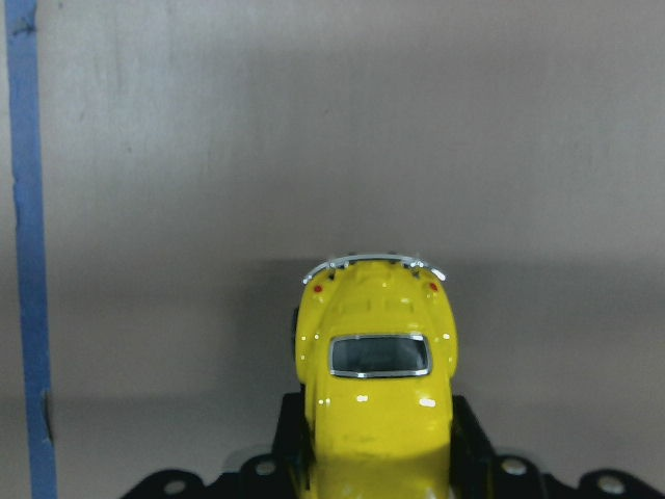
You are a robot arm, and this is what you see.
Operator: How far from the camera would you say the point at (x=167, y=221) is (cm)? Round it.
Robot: Around 17 centimetres.
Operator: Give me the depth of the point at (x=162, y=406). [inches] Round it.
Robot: Around 7 inches.
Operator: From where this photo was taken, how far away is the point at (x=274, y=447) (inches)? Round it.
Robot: Around 5 inches.
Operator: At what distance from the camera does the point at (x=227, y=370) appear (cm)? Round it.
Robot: Around 18 centimetres.
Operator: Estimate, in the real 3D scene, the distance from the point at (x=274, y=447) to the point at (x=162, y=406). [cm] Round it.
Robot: Around 8 centimetres.
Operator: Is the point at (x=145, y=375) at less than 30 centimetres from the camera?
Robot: Yep.
